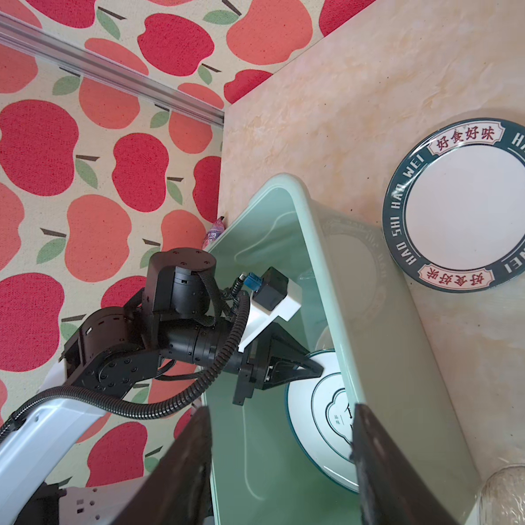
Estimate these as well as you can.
Q: Hey, is the lettered plate at 472,207 within 0.1 metres of your fingertips right now? Answer yes or no.
A: No
